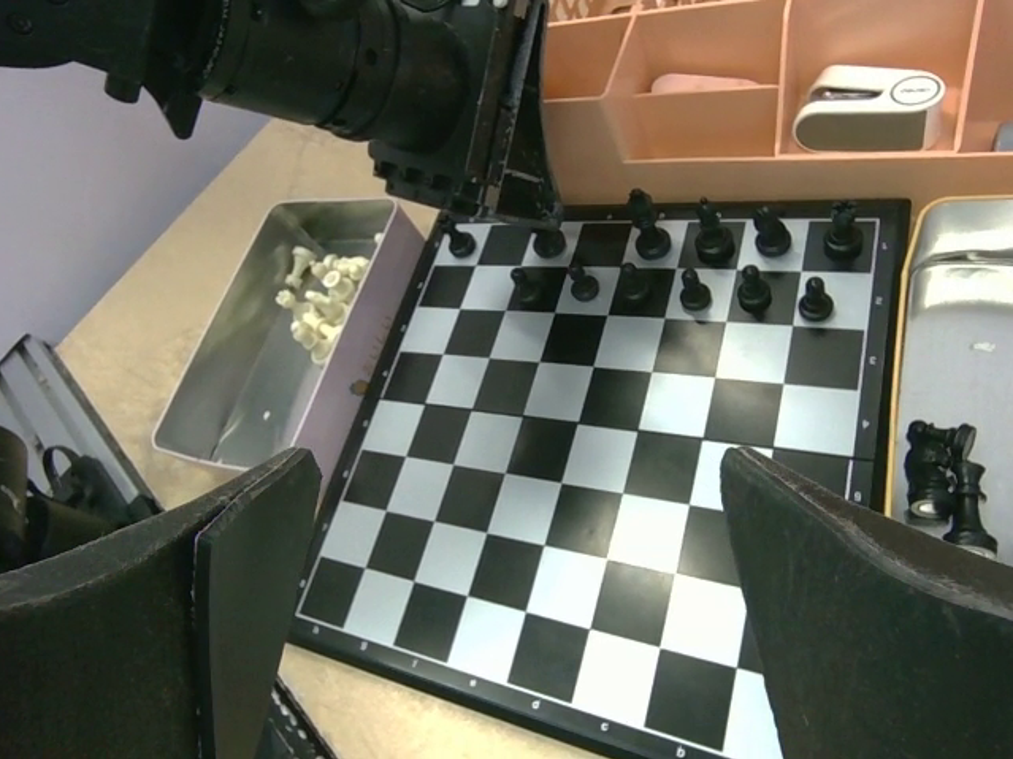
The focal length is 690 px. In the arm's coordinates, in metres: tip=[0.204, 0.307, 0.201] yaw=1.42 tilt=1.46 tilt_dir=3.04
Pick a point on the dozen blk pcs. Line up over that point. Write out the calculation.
Dozen blk pcs: at (712, 238)
Where the gripper would land: (683, 628)
Error right in the image ≈ 0.042 m
Error up in the image ≈ 0.191 m
Image right, in the arm's axes = (cos(yaw), sin(yaw)) = (cos(1.42), sin(1.42)) = (0.150, 0.989)
Image up, in the arm's axes = (-sin(yaw), cos(yaw)) = (-0.989, 0.150)
Move = error right × image right + error up × image up = 0.042 × (0.150, 0.989) + 0.191 × (-0.989, 0.150) = (-0.183, 0.070) m
Goal = tip + move = (0.204, 0.307) + (-0.183, 0.070) = (0.021, 0.377) m
Distance to move = √((-0.183)² + 0.070²) = 0.196 m
Lined up before the move (within 0.02 m)? 0.196 ≥ 0.02, so no
